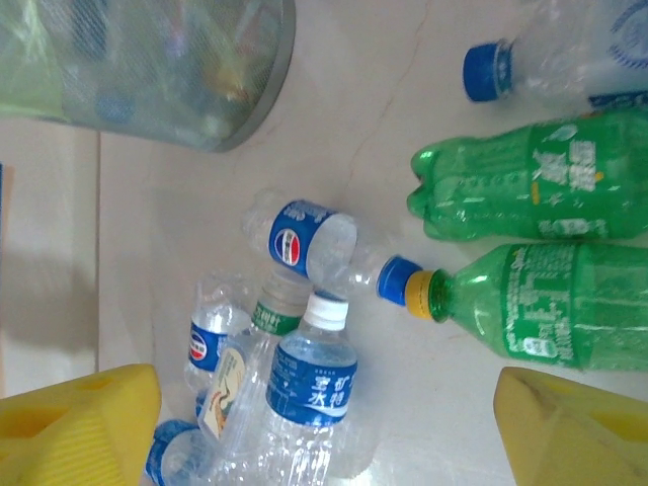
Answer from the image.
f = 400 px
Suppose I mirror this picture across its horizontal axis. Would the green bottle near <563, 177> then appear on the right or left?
right
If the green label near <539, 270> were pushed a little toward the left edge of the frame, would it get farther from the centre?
no
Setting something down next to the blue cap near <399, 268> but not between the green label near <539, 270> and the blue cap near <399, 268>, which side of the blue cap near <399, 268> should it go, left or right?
left
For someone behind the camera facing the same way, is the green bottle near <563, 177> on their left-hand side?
no
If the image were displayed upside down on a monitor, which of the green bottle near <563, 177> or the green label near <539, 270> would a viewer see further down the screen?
the green bottle
